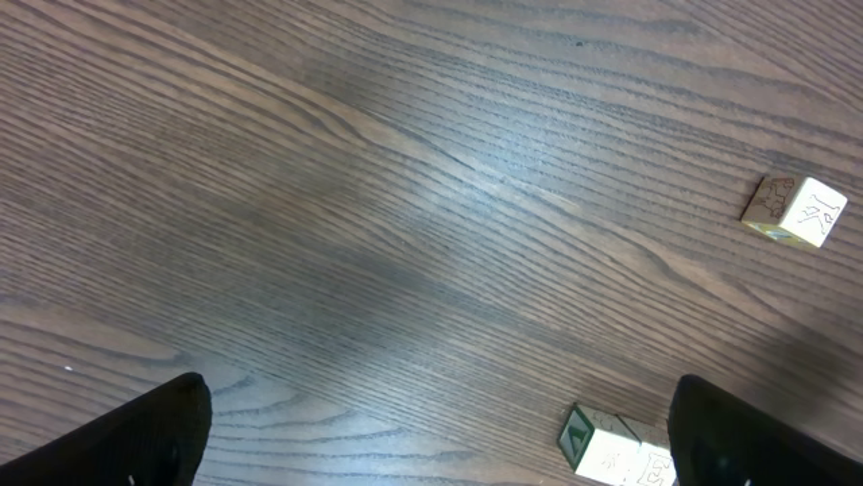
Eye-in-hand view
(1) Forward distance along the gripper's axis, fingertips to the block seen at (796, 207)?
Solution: 150 millimeters
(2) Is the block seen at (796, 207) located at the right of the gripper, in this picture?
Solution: yes
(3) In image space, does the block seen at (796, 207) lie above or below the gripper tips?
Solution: above
